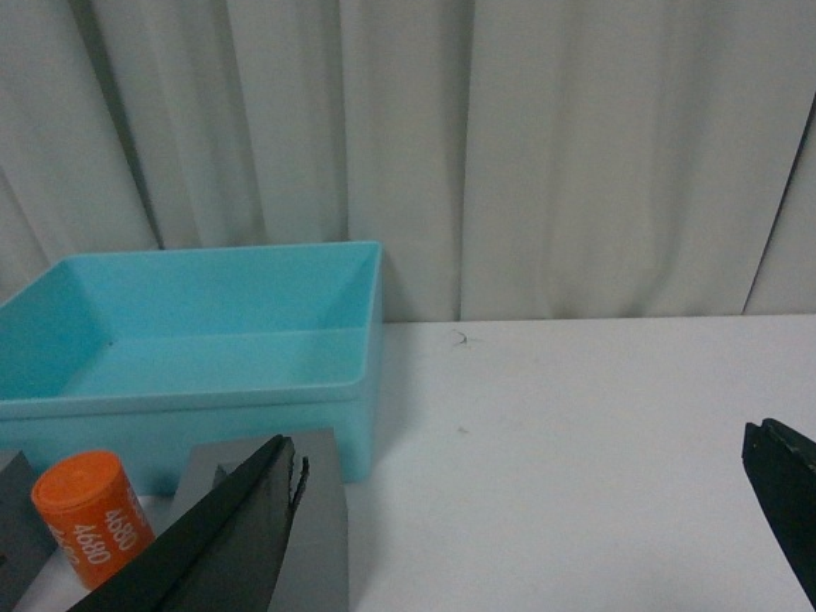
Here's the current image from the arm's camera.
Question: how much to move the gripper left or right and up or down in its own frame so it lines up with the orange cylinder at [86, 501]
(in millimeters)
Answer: 215 millimeters to the left, then 179 millimeters down.

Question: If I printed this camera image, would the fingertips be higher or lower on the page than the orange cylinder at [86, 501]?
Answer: Higher.

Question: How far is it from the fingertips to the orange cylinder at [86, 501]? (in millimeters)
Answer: 314 millimeters.

